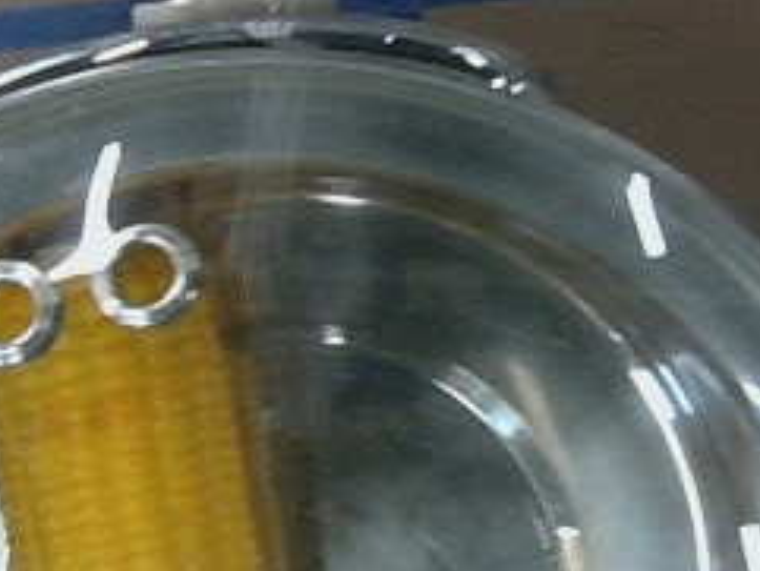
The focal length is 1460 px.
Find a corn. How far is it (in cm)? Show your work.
Pixel: (124, 436)
Opposite edges: (2, 509), (264, 453)
Size in pixels = sqrt((264 - 2)^2 + (509 - 453)^2) = 268 px
Actual size: about 5.0 cm
Distance from the camera = focal length * actual size / size in pixels = 1460 * 5.0 / 268 = 27.2 cm
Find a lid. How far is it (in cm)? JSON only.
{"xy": [553, 452], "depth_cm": 30.7}
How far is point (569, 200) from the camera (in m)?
0.234
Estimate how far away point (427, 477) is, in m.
0.319
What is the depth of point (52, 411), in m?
0.264
